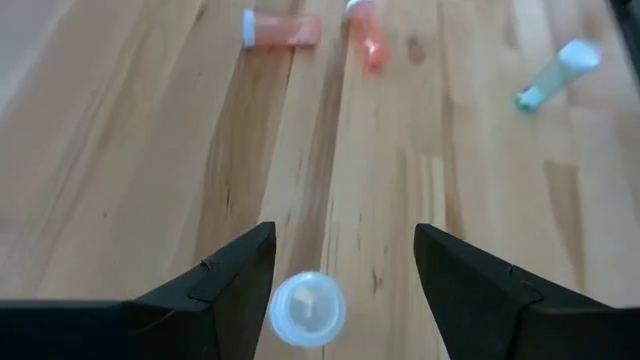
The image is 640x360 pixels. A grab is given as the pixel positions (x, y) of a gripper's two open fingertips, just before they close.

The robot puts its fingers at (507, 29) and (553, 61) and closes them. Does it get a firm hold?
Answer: No

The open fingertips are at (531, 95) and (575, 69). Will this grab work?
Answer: Yes

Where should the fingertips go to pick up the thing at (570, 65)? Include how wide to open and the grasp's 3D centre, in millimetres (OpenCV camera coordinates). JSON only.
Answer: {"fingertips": [[531, 60], [573, 99]], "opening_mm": 47, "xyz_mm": [194, -87, 270]}

